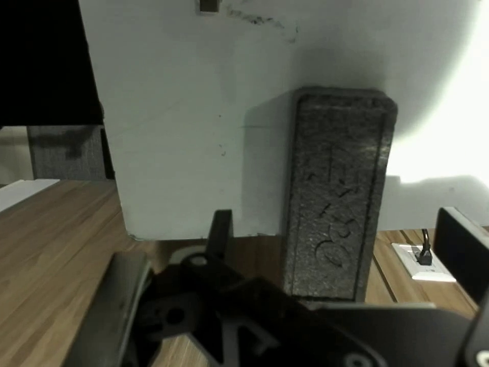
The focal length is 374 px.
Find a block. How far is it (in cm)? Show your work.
Position in the image: (338, 193)
Edge pixels: (285, 189), (381, 198)
Apparent size = sqrt((381 - 285)^2 + (198 - 189)^2) = 96 px
True size: about 5.1 cm
Distance from the camera = focal length * true size / apparent size = 374 * 5.1 / 96 = 19.9 cm
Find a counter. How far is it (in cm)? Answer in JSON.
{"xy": [32, 238], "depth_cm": 86.2}
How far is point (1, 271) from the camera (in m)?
0.722
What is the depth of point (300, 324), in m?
0.081
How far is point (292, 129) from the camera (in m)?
0.210
